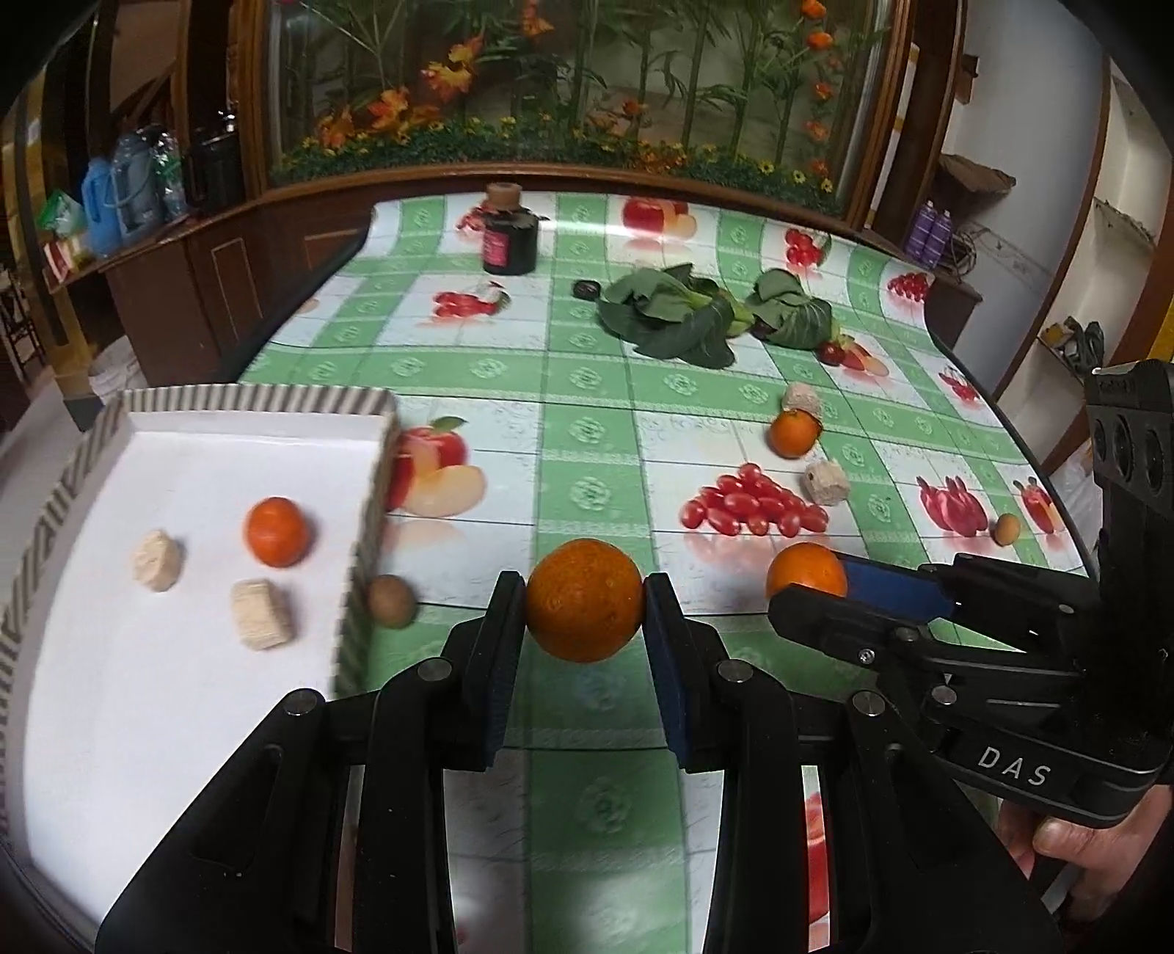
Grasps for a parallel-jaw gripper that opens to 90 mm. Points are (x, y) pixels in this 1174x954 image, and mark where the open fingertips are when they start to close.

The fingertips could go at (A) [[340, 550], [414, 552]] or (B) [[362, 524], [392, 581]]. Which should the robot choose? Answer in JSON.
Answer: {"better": "A", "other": "slips"}

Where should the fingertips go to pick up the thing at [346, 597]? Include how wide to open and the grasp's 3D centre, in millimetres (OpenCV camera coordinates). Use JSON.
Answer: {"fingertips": [[328, 567], [423, 558]], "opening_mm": 47, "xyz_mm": [-93, 37, 187]}

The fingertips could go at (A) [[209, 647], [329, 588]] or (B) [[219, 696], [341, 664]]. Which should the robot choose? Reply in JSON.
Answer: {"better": "A", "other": "misses"}

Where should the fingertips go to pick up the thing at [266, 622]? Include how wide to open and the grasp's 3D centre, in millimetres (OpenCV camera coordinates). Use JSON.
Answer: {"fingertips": [[230, 633], [312, 610]], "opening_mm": 44, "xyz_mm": [-136, 62, 156]}

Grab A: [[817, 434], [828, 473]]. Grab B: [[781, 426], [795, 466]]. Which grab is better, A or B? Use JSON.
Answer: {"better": "B", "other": "slips"}

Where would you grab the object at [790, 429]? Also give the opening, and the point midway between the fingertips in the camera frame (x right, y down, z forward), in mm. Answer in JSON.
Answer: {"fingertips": [[752, 456], [834, 439]], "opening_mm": 81, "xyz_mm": [143, -22, 276]}

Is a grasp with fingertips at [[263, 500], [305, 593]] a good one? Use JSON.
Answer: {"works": false, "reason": "blocked"}

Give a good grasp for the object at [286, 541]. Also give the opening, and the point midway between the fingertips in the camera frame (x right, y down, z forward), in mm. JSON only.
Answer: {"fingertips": [[240, 572], [324, 514]], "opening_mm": 54, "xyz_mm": [-144, 30, 182]}

